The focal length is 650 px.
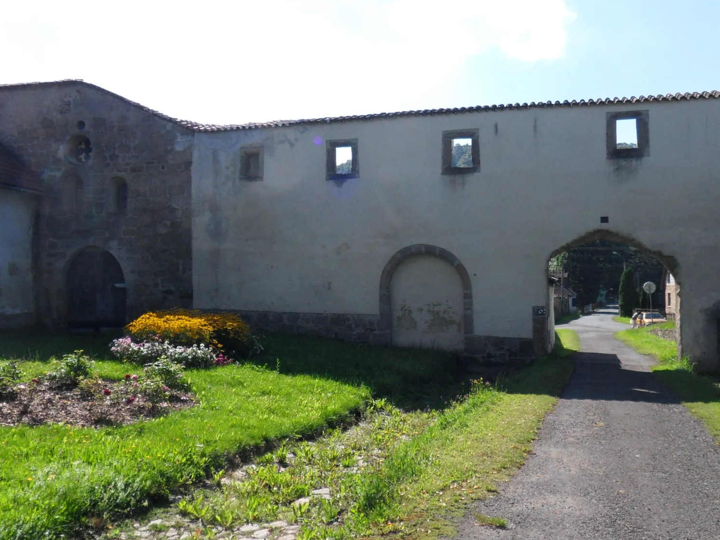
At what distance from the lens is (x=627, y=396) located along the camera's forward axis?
38.3 feet

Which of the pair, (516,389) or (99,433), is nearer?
(99,433)

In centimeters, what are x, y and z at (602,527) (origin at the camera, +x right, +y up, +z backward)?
(194, -205, -521)

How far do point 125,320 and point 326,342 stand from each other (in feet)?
21.8

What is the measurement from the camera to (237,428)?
8381mm

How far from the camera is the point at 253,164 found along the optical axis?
19.1 meters

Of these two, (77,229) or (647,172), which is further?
(77,229)

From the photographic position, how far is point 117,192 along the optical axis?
65.7 ft

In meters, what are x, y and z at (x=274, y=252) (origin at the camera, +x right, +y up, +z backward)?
(-2.41, 0.49, -18.66)

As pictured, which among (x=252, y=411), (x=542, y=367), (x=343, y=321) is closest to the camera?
(x=252, y=411)

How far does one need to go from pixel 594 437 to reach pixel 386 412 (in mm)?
3783

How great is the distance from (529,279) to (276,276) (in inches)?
278

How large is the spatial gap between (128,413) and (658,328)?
25.3 metres

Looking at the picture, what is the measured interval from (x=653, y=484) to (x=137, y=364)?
915 centimetres

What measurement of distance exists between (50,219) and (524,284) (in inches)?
552

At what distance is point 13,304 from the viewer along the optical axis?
1914 cm

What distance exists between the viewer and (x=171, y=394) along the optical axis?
9.87 meters

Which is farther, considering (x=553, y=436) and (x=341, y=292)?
(x=341, y=292)

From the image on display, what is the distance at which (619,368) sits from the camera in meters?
15.9

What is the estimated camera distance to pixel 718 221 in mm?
14836

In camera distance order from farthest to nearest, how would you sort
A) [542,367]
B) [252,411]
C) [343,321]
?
[343,321], [542,367], [252,411]

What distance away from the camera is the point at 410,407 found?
11913 millimetres

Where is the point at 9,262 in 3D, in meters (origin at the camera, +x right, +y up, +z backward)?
(-9.88, 0.24, -19.04)
